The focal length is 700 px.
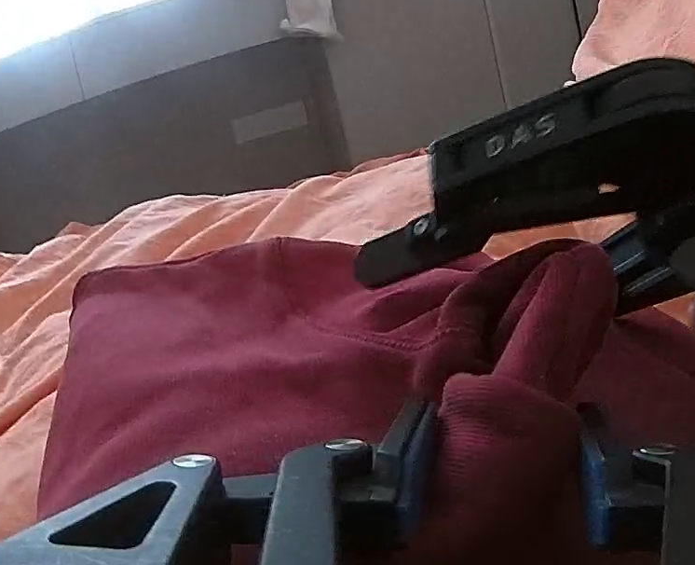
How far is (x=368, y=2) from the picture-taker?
5.699ft

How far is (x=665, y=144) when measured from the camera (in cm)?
16.0

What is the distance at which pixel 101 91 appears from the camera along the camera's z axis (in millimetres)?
1714

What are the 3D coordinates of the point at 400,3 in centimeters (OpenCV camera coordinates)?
(11.8, -73.9, 175.5)

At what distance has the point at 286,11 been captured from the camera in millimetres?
1719

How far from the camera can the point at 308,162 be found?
2.357 metres

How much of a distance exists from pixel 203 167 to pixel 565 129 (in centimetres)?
222.9

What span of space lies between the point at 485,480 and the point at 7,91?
1891 millimetres

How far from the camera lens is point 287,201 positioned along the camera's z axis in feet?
2.089

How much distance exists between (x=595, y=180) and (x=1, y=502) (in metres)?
0.253

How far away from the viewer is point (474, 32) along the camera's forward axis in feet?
5.949

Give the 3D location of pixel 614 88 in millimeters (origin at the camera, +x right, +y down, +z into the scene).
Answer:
(66, -49, 162)

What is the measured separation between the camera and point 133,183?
2265 mm

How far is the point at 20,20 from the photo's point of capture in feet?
7.144

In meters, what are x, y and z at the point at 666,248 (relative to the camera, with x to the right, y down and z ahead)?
(0.092, -0.010, 0.188)

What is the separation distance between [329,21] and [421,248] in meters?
1.565
